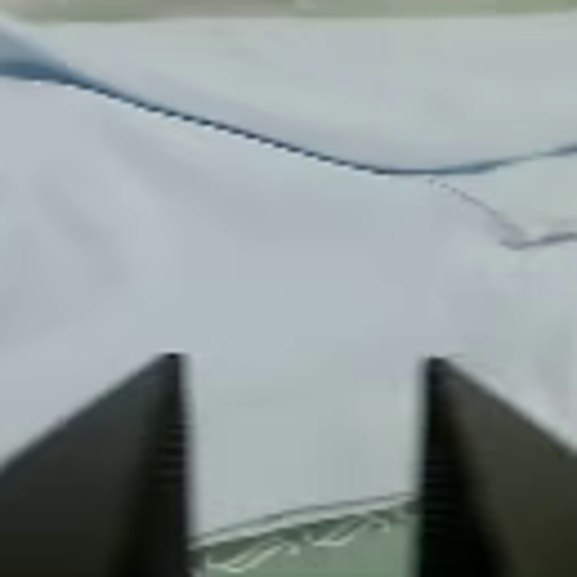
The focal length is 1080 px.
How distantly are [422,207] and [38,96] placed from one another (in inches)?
5.27

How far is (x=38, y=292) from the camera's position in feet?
1.082

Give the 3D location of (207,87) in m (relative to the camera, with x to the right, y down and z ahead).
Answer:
(-0.025, -0.064, 0.337)

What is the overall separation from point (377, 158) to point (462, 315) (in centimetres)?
6.5

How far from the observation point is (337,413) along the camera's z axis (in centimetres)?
37.0

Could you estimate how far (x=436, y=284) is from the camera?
37.6cm

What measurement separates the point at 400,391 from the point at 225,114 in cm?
11.5

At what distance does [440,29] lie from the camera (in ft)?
1.185

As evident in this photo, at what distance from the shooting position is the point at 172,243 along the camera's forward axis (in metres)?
0.342

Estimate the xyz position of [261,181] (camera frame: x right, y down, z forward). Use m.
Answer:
(-0.009, -0.035, 0.348)

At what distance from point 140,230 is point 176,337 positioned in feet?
0.120

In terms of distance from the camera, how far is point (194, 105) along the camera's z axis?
33.7 centimetres

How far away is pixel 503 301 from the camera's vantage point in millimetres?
386

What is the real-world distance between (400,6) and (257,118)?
6.3cm

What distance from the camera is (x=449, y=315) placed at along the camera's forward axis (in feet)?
1.245

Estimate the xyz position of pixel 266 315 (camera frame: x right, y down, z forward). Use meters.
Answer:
(-0.007, 0.009, 0.356)

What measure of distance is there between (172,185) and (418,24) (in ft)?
0.329

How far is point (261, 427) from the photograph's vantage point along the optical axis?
36.1cm
